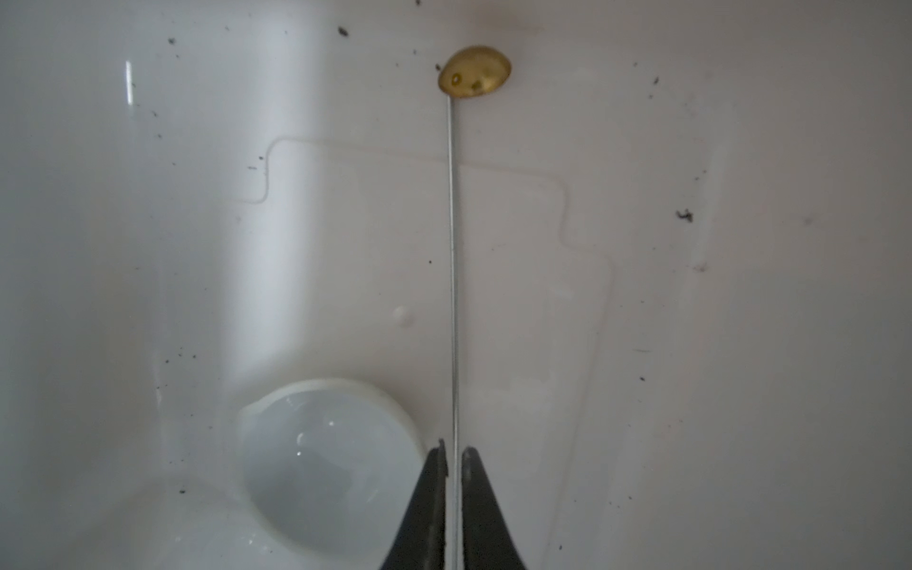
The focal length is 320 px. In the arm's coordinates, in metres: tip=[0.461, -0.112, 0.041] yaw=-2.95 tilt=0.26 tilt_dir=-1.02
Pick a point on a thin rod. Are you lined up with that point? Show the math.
Thin rod: at (451, 135)
Going straight down, the gripper lands at: (457, 413)
Error right in the picture: about -0.002 m
Error up in the picture: about 0.089 m
Picture right, in the arm's axes = (cos(yaw), sin(yaw)) = (cos(-2.95), sin(-2.95)) = (-0.982, -0.190)
Picture up, in the arm's axes = (-sin(yaw), cos(yaw)) = (0.190, -0.982)
Move = error right * picture right + error up * picture up = -0.002 * (-0.982, -0.190) + 0.089 * (0.190, -0.982) = (0.019, -0.087) m
New position = tip + move = (0.461, -0.112) + (0.019, -0.087) = (0.480, -0.199) m
Distance to move = sqrt(0.019^2 + (-0.087)^2) = 0.089 m
Lined up (within 0.02 m)? 0.089 >= 0.02, so no
